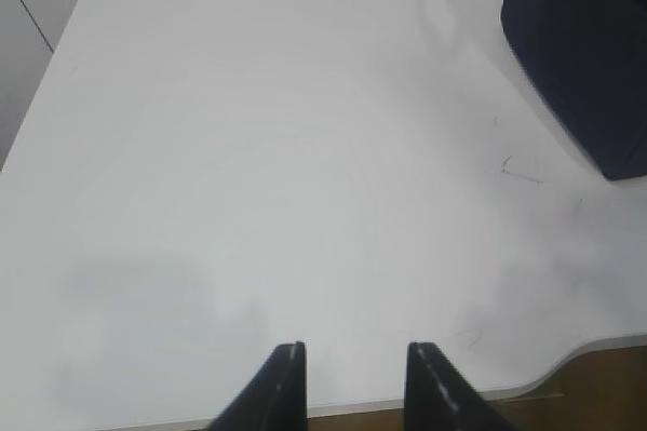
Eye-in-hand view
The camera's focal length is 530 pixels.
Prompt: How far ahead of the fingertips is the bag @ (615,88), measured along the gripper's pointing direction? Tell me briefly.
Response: Close to 23.4 centimetres.

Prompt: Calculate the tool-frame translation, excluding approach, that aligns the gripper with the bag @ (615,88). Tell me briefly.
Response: I'd say 15.6 centimetres right and 4.7 centimetres up.

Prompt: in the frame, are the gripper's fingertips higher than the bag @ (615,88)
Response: No.

